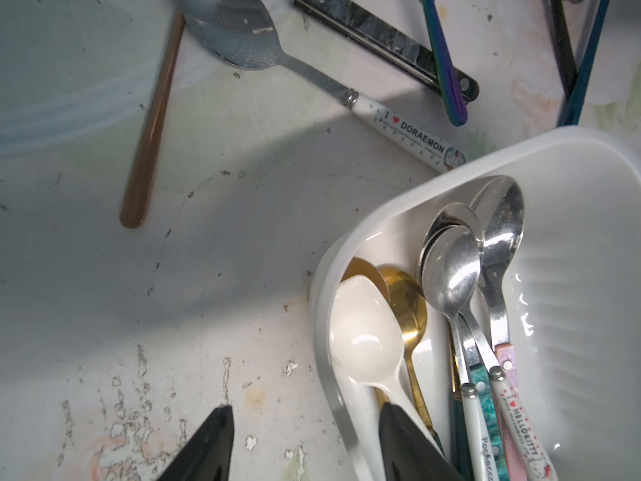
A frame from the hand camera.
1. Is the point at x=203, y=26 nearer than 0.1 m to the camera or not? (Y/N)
N
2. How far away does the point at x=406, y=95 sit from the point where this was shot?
around 0.164 m
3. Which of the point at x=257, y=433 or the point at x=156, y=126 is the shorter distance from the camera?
the point at x=156, y=126
